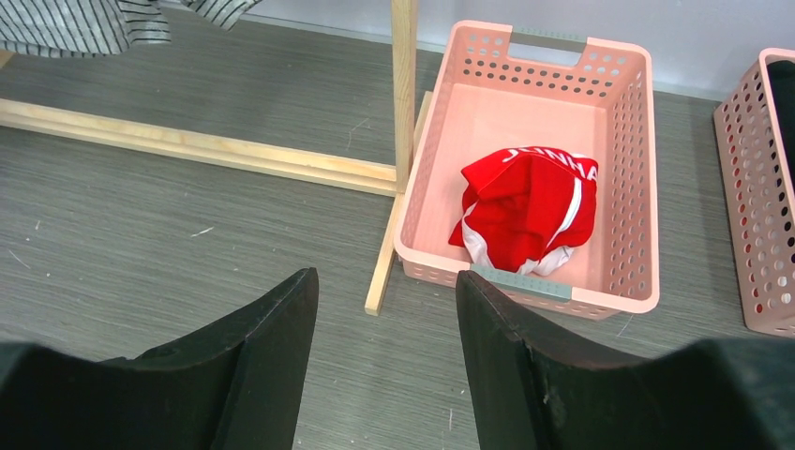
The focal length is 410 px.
How far forward is the pink basket at (x=757, y=183), measured from the fingertips along where the gripper points?
A: 10.7 cm
B: 19.8 cm
C: 5.8 cm
D: 3.1 cm
=> B
Camera view: the pink basket at (x=757, y=183) left or right of the gripper?
A: right
B: left
=> A
